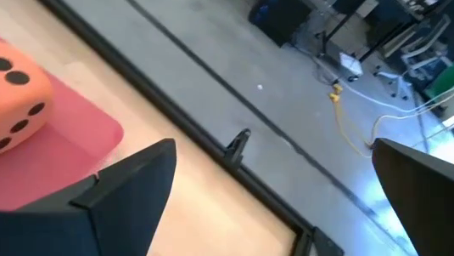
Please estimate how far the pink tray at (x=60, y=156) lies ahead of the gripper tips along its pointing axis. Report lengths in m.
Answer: roughly 0.163 metres
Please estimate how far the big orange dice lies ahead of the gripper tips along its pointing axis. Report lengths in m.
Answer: roughly 0.132 metres
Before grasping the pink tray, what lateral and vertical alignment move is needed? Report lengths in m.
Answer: 0.219 metres left; 0.101 metres down
